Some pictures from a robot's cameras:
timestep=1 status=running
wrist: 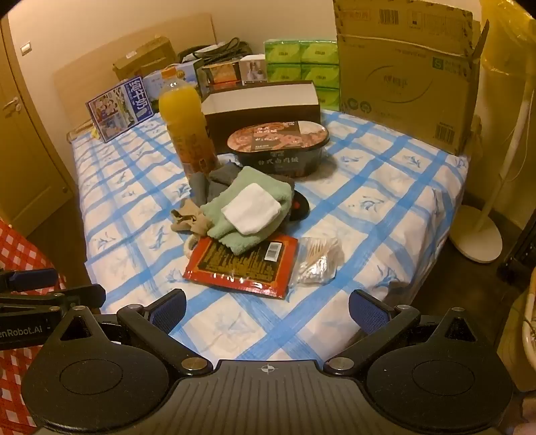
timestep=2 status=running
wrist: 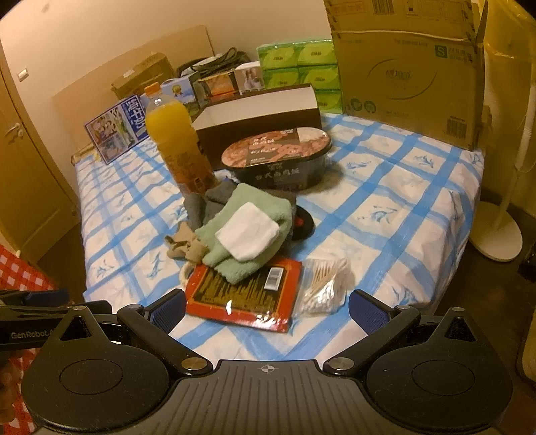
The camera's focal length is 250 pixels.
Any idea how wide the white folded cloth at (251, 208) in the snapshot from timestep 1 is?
Roughly 2.9 inches.

